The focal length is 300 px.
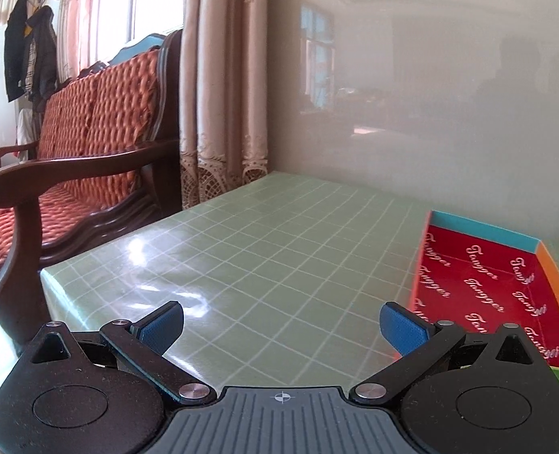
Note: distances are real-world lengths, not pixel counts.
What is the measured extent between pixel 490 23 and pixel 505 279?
473 mm

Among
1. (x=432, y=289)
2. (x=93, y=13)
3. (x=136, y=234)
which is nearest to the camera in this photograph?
(x=432, y=289)

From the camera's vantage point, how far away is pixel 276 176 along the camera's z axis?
0.652 metres

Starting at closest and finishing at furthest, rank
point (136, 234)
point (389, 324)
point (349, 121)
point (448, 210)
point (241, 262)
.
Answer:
point (389, 324), point (241, 262), point (136, 234), point (448, 210), point (349, 121)

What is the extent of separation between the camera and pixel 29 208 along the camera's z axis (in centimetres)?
46.1

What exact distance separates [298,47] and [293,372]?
2.187ft

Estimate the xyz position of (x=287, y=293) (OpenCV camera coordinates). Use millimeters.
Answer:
(7, 65, 290)

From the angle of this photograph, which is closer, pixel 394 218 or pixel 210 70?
pixel 394 218

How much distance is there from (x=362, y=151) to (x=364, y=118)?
7.4cm

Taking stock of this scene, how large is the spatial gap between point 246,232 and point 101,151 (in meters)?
0.779

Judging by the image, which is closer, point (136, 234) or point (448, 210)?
point (136, 234)

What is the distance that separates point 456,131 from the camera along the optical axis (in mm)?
490

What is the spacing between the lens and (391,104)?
54.8 centimetres

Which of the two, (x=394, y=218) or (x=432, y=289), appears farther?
(x=394, y=218)

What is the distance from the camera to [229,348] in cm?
22.2

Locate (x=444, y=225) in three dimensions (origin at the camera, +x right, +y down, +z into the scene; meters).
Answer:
(0.212, -0.003, 0.346)

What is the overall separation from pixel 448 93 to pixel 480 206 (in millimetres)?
232

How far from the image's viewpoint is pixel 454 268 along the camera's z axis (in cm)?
32.7

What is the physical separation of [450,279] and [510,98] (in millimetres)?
393

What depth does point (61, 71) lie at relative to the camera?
1.356 metres

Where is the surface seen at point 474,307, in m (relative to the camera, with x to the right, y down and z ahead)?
(0.205, 0.084, 0.260)

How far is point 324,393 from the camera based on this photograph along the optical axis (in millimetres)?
60

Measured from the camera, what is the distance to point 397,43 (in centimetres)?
49.2
